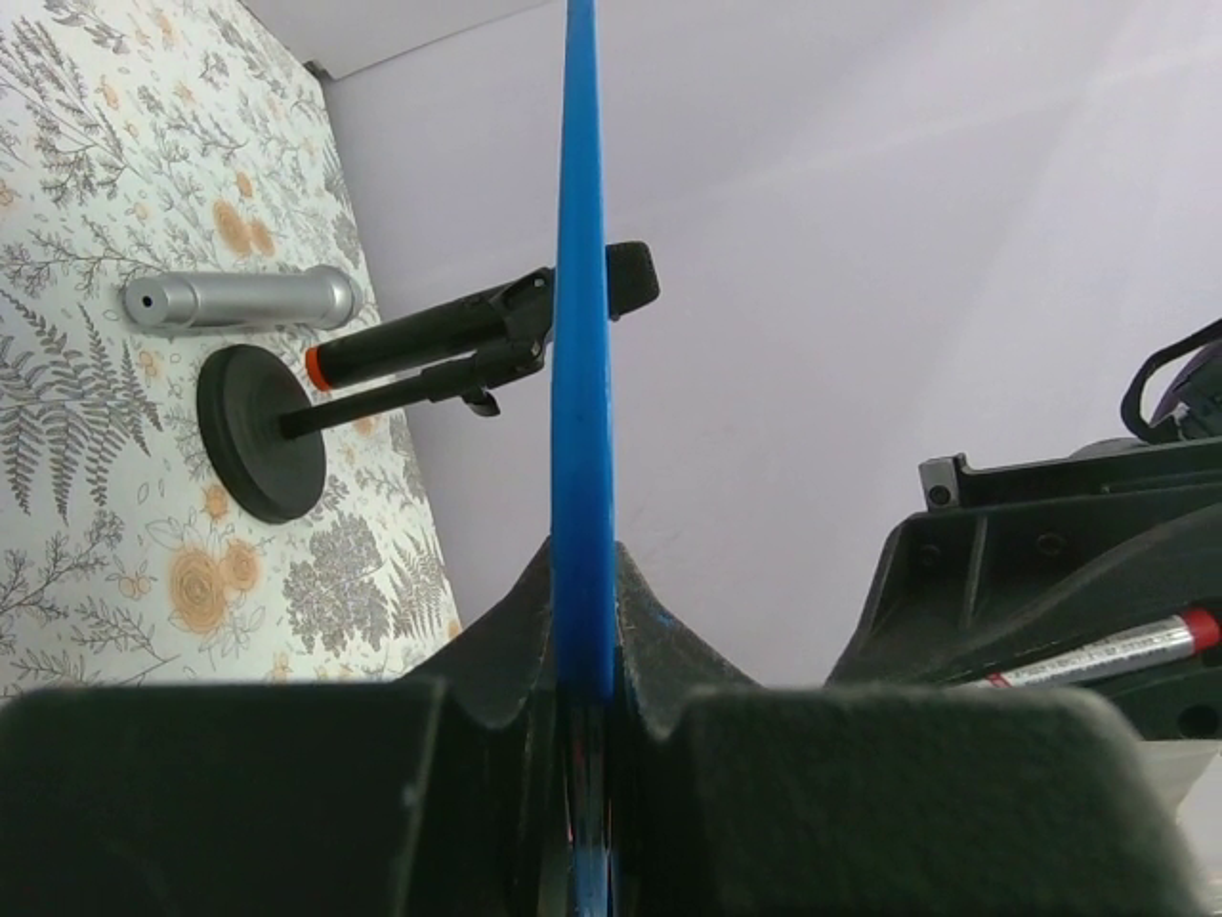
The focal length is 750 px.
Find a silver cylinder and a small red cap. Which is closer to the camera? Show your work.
Silver cylinder: at (319, 297), depth ≈ 53.7 cm
Small red cap: at (1207, 635), depth ≈ 16.2 cm
Comparison: 16.2 < 53.7
Closer to the camera: small red cap
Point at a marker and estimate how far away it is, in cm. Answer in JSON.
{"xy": [1165, 640], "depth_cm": 16.1}
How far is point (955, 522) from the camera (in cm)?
20.4
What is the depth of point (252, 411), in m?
0.448
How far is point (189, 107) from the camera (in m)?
0.499
